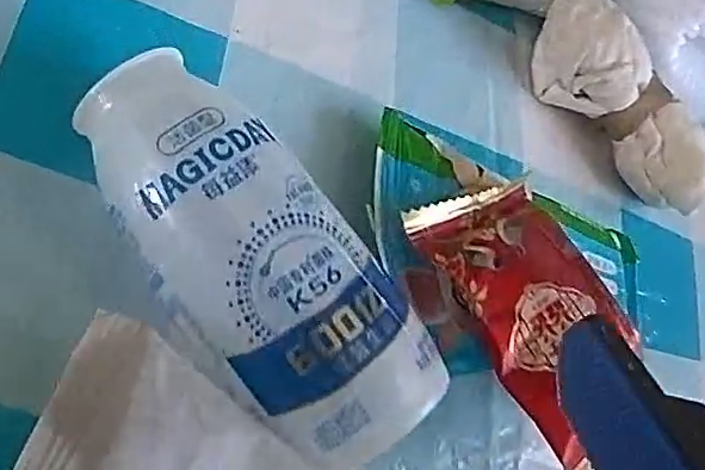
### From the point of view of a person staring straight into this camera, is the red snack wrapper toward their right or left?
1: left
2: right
1

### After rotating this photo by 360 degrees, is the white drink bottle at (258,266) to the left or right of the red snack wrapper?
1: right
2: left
2

